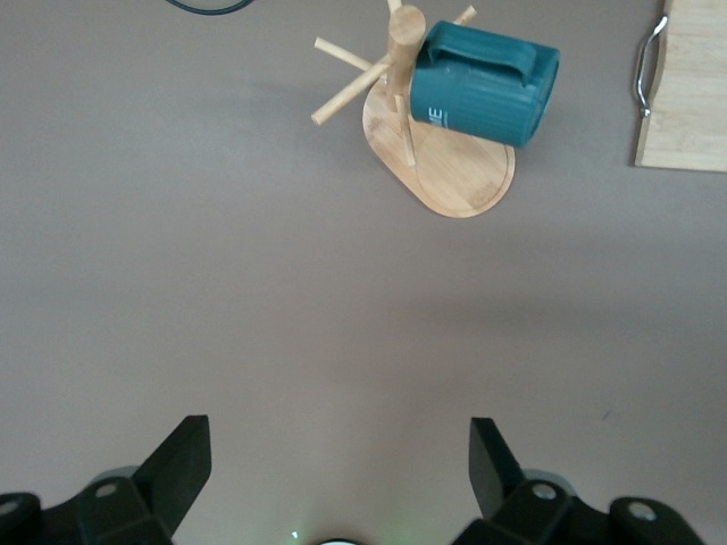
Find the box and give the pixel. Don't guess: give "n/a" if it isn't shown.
n/a

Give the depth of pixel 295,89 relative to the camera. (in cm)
Maybe 56.7 cm.

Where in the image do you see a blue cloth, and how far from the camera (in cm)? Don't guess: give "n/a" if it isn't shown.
n/a

